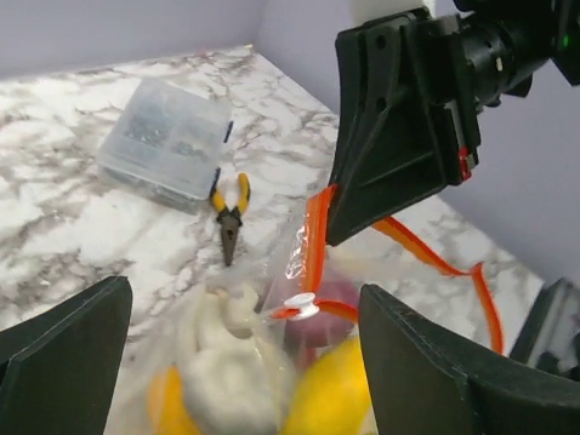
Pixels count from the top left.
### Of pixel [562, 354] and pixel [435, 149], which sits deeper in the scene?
Pixel [562, 354]

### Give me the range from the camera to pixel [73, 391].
Approx. 0.10 metres

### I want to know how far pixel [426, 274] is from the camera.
Approx. 0.69 metres

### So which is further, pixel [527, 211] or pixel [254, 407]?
Pixel [527, 211]

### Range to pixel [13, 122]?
Approx. 0.56 metres

